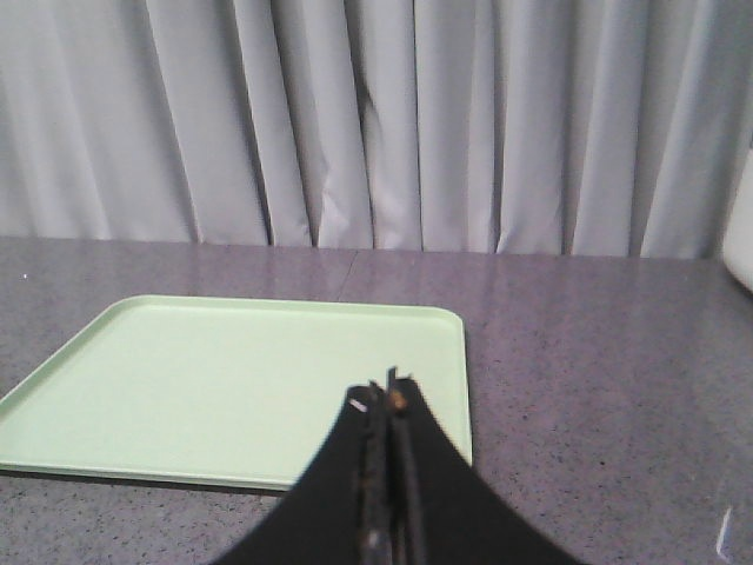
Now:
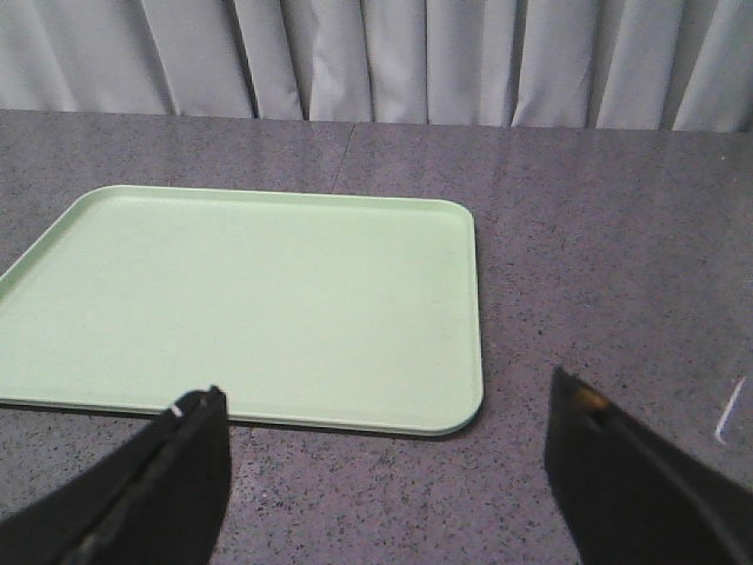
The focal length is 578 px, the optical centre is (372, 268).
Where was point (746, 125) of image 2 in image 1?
[706, 253]
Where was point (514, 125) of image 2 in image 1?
[499, 252]
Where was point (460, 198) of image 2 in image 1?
[451, 307]
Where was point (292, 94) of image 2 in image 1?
[303, 226]
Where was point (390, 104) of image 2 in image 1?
[388, 233]
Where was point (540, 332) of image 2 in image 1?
[525, 417]
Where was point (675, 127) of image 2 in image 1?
[642, 254]
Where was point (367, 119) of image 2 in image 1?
[369, 246]
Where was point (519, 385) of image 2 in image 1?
[506, 461]
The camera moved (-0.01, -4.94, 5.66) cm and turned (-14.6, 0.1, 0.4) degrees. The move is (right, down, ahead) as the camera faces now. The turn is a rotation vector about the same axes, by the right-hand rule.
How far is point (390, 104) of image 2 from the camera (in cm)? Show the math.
Match in image 1: (388, 233)
Lens distortion: small
Corrected for the turn = (388, 233) rotated by (14.6, -0.1, -0.4) degrees = (387, 79)
Disparity in y = 79 − 104 = -25 px
Pixels from centre = 79 − 268 = -189 px
Depth = (focal length × move down − pixels from centre × move ahead) / disparity = (578 × (-4.94) − (-189) × 5.66) / (-25) = (-2855.32 − (-1069.74)) / (-25) = -1785.58 / (-25) = 71.4 cm
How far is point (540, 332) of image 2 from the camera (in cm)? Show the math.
Match in image 1: (525, 417)
Lens distortion: small
Corrected for the turn = (525, 417) rotated by (14.6, -0.1, -0.4) degrees = (520, 265)
Disparity in y = 265 − 332 = -67 px
Pixels from centre = 265 − 268 = -3 px
Depth = (focal length × move down − pixels from centre × move ahead) / disparity = (578 × (-4.94) − (-3) × 5.66) / (-67) = (-2855.32 − (-16.98)) / (-67) = -2838.34 / (-67) = 42.4 cm
